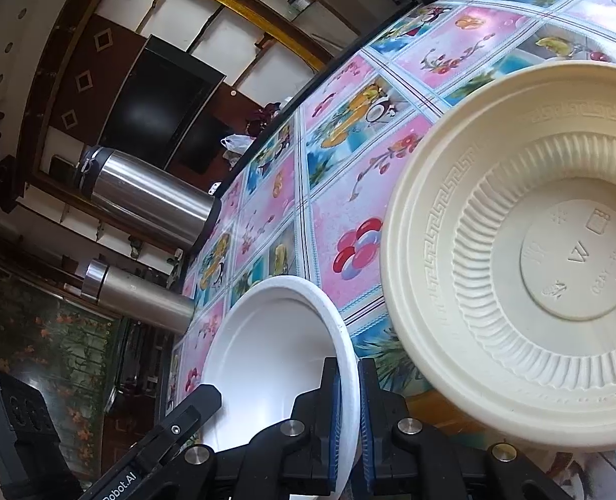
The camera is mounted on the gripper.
From the lens, the white bowl seen at (267,358) is about 17.7 cm away.
When the spot at (332,117) and the spot at (458,382) are compared by camera distance, the farther is the spot at (332,117).
distance from the spot at (172,73) to the white bowl seen at (267,358) is roughly 232.7 cm
Measured from the camera, the spot at (295,448) is 7.0 cm away.
Measured from the camera, the spot at (230,264) is 40.3 cm away.
Out of the spot at (172,73) and the spot at (556,453), the one further from the camera is the spot at (172,73).
From the lens, the spot at (593,341) is about 7.3 cm away.
Straight-line distance, the spot at (295,448) to the spot at (230,264): 34.9 cm.
